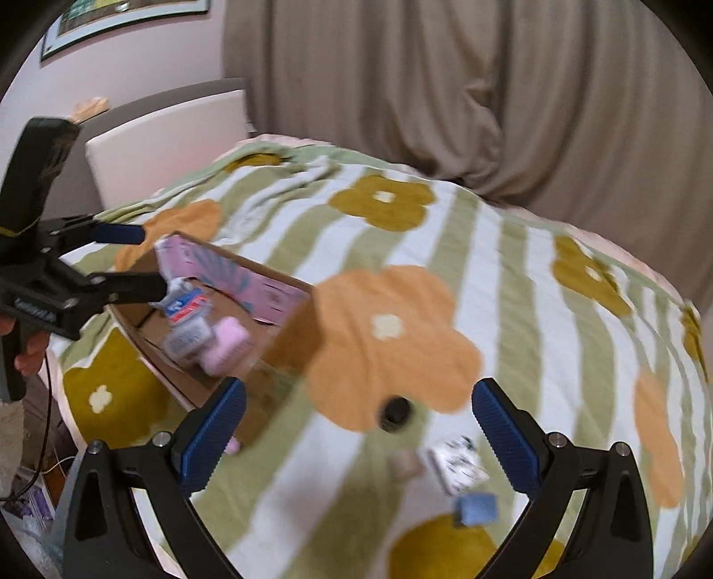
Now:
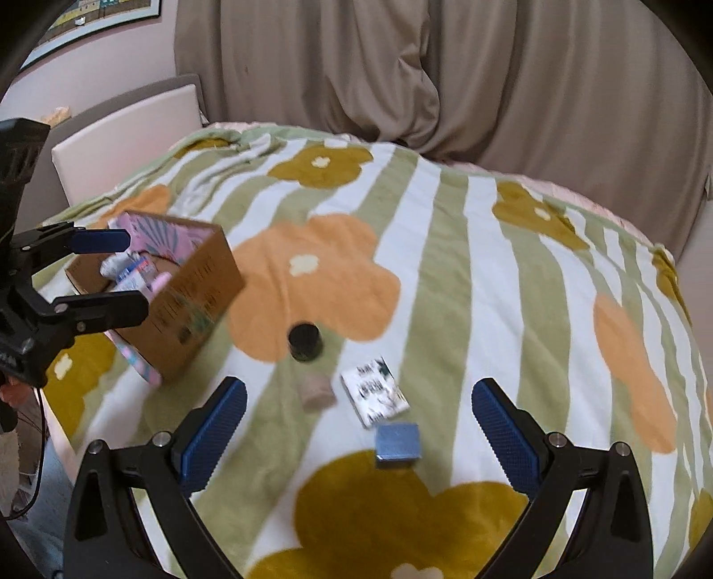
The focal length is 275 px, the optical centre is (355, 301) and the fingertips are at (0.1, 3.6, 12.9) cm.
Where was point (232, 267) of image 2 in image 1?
[317, 328]
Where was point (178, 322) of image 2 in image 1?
[263, 391]
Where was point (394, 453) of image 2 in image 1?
[474, 517]
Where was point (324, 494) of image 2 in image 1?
[412, 553]
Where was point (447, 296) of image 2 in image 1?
[521, 372]
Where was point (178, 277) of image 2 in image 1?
[271, 350]
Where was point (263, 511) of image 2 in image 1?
[358, 572]
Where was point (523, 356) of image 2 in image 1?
[578, 430]
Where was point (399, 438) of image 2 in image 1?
[479, 505]
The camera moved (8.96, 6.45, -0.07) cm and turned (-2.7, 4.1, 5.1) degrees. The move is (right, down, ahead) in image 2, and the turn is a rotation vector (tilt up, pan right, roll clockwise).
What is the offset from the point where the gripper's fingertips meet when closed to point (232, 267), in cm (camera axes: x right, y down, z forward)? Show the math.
Same point in image 1: (317, 328)
Lens distortion: too large to triangulate
Depth by eye ≈ 31.5 cm
Right of the camera ≈ -15.3 cm
Down from the camera ≈ -4.3 cm
Offset = (right, down, depth) - fingertips = (-15.3, -4.3, 31.5) - (0.1, 3.6, 12.9) = (-15.4, -7.9, 18.6) cm
Between the fingers? no
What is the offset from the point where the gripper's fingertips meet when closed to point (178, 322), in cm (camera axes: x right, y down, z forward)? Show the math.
Same point in image 1: (263, 391)
Lens distortion: too large to triangulate
Depth by eye ≈ 25.1 cm
Right of the camera ≈ -19.1 cm
Down from the camera ≈ 2.3 cm
Offset = (right, down, depth) - fingertips = (-19.1, 2.3, 25.1) - (0.1, 3.6, 12.9) = (-19.2, -1.3, 12.2) cm
Between the fingers? no
